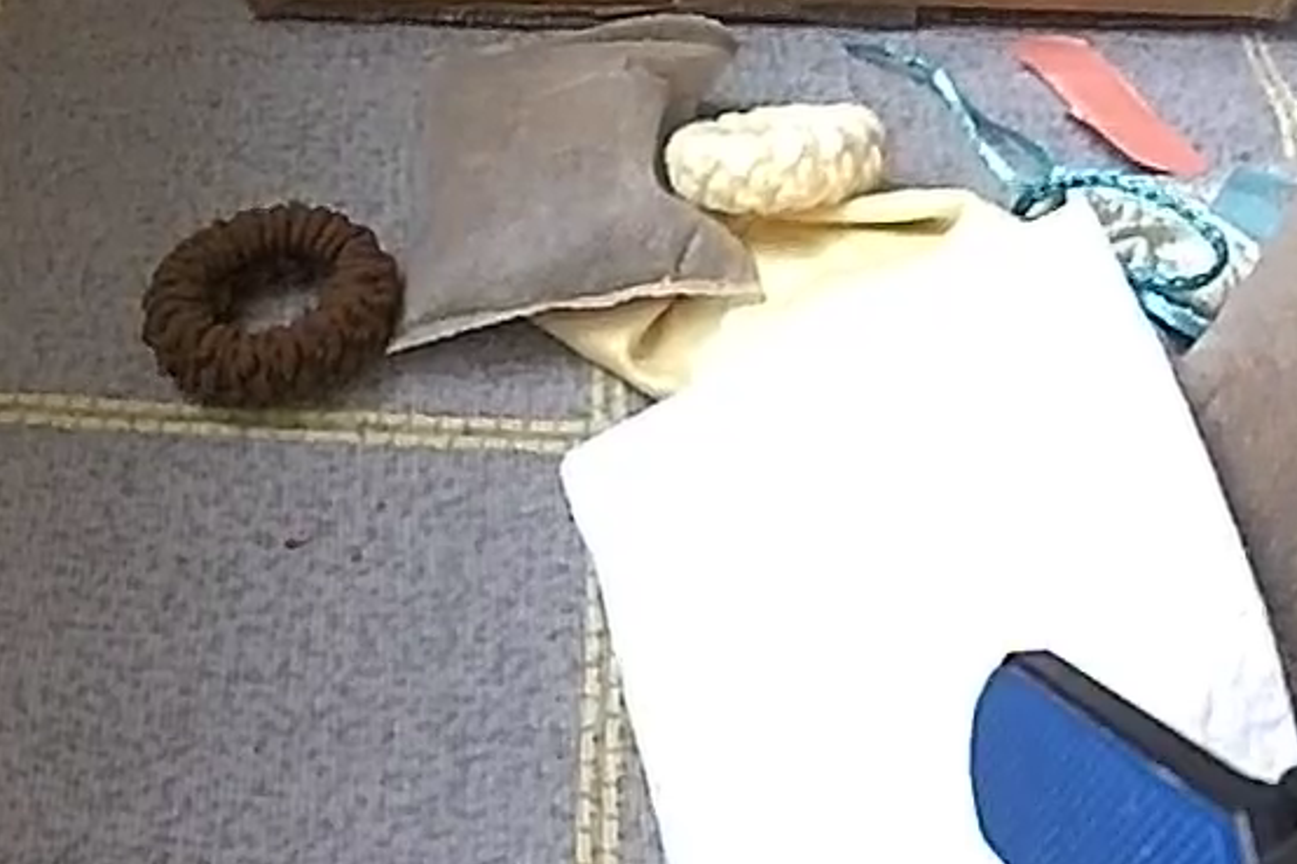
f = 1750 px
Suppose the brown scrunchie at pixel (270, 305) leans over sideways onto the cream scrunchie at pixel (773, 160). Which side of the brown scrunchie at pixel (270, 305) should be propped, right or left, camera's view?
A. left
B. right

B

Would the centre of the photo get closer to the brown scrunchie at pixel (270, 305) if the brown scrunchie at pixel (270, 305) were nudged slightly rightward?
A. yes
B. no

A

